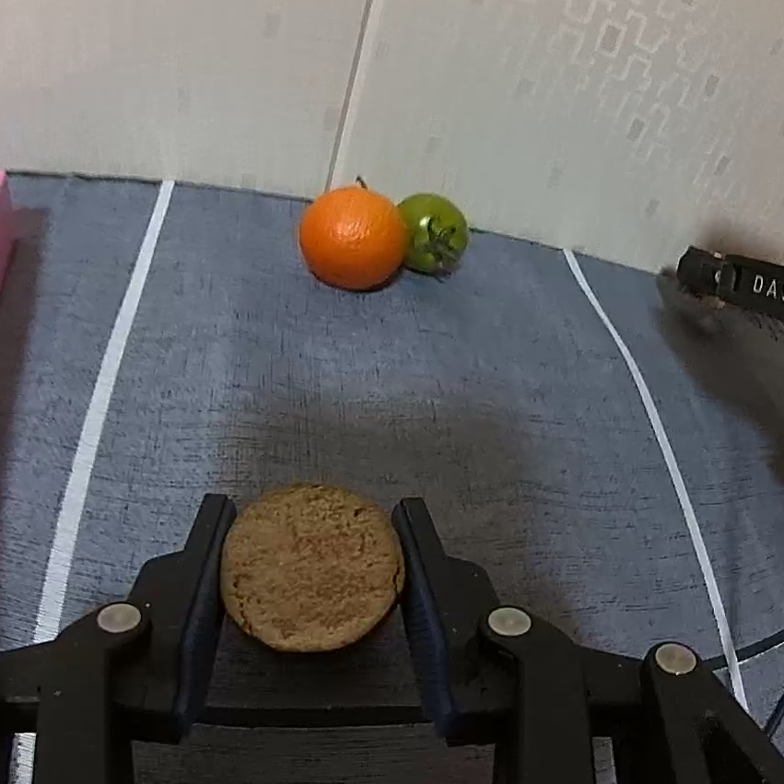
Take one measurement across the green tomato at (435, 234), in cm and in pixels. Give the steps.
Actual size ≈ 3.2 cm
Edges: (431, 194), (440, 274)
Apparent size = √((440 - 431)² + (274 - 194)²) = 81 px
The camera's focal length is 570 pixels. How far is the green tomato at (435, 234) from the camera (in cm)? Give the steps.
Distance = focal length · actual size / apparent size = 570 · 3.2 / 81 = 22.5 cm
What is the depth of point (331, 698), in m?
0.111
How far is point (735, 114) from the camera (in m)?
0.201
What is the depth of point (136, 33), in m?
0.192
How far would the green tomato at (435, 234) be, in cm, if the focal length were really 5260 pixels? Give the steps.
Distance = focal length · actual size / apparent size = 5260 · 3.2 / 81 = 207.8 cm
